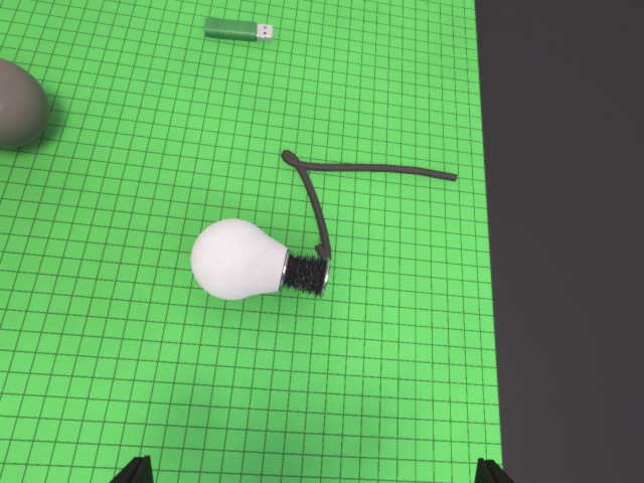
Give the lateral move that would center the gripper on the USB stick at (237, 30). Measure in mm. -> 59 to the left
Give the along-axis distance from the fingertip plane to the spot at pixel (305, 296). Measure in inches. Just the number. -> 5.1
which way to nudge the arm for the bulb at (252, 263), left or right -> left
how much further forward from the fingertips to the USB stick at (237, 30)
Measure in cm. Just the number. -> 22.4
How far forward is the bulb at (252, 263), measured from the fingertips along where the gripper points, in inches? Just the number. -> 3.8
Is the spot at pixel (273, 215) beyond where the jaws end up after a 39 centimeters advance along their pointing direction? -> No
